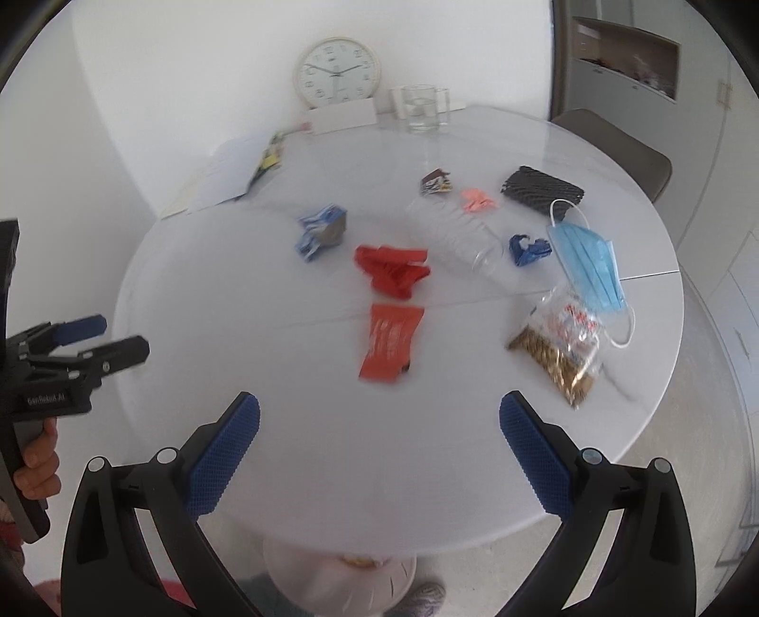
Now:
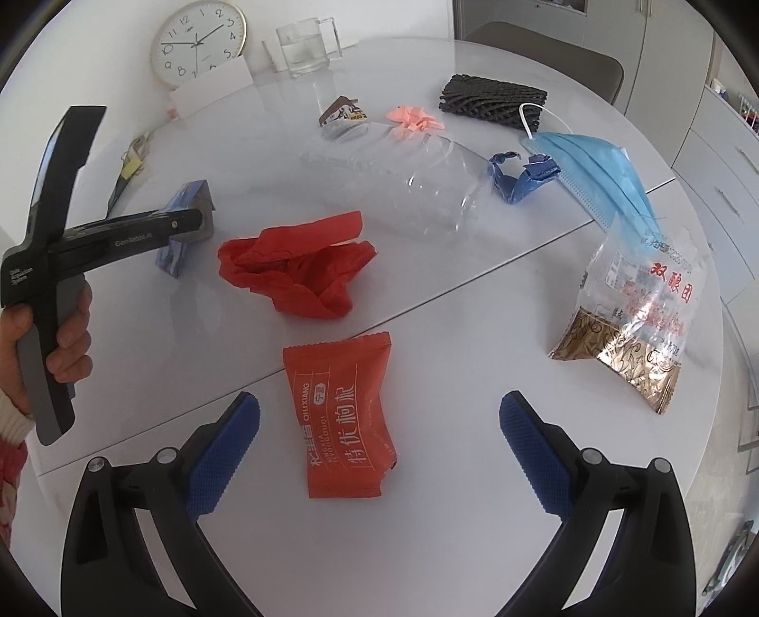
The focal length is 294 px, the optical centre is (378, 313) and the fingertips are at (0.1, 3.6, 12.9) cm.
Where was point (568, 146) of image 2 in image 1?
[572, 235]
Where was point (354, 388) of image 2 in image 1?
[400, 326]
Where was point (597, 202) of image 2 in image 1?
[576, 274]
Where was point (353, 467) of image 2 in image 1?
[388, 359]
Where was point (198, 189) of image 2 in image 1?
[340, 215]
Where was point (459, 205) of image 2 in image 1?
[474, 260]
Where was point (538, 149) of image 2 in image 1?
[553, 234]
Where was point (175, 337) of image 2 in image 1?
[305, 288]
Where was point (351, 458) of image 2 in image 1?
[388, 355]
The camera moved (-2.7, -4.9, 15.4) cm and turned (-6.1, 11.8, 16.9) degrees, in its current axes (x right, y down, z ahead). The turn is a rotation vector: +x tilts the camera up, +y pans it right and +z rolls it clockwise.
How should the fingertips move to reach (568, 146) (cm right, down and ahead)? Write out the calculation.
Match in image 1: (572, 235)
Lens distortion: too large to triangulate
Estimated depth ≈ 18.8 cm
Right of the camera ≈ 16.9 cm
Down from the camera ≈ -14.8 cm
From the fingertips = (right, down, depth) - fingertips = (16.9, -14.8, 18.8) - (0.1, 3.6, 12.9) = (16.8, -18.4, 5.9) cm
Between the fingers? no
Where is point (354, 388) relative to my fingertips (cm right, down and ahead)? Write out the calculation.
Match in image 1: (400, 326)
Lens distortion: small
Corrected for the turn = (400, 326) rotated by (6.1, -11.8, -16.9) degrees = (338, 297)
Parallax in y = 297 - 388 = -91 px
Pixels from centre = 297 - 313 = -16 px
Depth = (focal length × move down - pixels from centre × move ahead) / parallax = (294 × (-4.9) - (-16) × 15.4) / (-91) = (-1440.6 - (-246.4)) / (-91) = -1194.2 / (-91) = 13.1 cm
Right of the camera ≈ -1.1 cm
Down from the camera ≈ 3.5 cm
From the fingertips = (right, down, depth) - fingertips = (-1.1, 3.5, 13.1) - (0.1, 3.6, 12.9) = (-1.2, -0.1, 0.2) cm
Between the fingers? yes
